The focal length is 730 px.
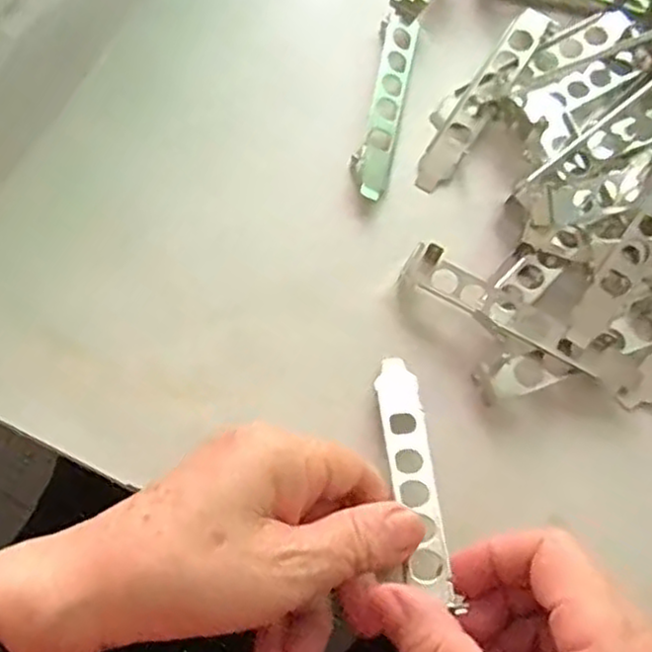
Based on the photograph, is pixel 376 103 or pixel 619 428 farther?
pixel 376 103

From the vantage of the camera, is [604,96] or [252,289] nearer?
[252,289]

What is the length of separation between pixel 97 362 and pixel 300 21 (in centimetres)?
23.6

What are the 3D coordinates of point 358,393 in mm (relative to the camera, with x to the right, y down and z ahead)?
(14, 32, 343)

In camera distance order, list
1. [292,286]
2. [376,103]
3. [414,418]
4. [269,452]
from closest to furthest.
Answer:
1. [269,452]
2. [414,418]
3. [292,286]
4. [376,103]

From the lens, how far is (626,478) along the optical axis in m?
0.34

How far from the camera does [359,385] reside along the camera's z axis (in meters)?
0.34

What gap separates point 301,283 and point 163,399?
0.09 metres

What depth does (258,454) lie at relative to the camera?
26.2 cm

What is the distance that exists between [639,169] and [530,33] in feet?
0.32

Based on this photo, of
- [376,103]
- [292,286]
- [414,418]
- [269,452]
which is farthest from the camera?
[376,103]

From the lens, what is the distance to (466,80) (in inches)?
16.05

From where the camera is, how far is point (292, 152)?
15.36 inches

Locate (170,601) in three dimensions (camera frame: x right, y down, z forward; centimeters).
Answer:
(-5.2, 9.1, 23.2)

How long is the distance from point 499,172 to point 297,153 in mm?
105

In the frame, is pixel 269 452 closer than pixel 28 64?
Yes

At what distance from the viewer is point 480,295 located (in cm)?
35.6

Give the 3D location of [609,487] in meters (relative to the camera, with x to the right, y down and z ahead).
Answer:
(0.130, 0.075, 0.343)

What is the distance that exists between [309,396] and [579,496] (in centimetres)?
13.2

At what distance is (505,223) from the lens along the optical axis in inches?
15.06

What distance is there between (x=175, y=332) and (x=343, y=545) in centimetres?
14.1

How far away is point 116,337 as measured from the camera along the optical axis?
0.35 m

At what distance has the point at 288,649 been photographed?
0.28 meters
